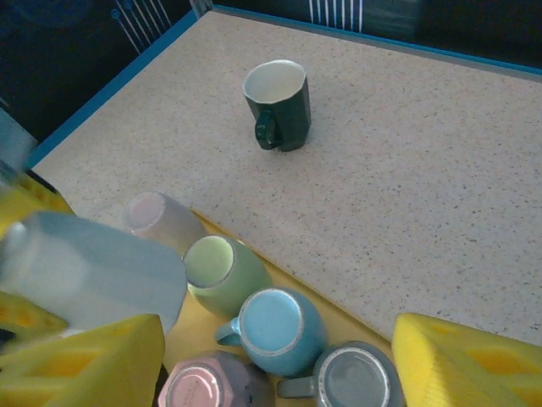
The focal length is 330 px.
The lateral and vertical move bringing the gripper in line with the blue handle @ (229, 334) is forty-two millimetres left and one hundred seventy millimetres down.
Measured from the fingertips, the green mug @ (224, 271) is two hundred twenty-eight millimetres away.
The vertical component of the black mug @ (275, 86)'s offset from the gripper axis, in the wrist image, is nineteen millimetres up.
The approach-axis offset between the TCP and the black mug @ (275, 86) is four hundred eleven millimetres.
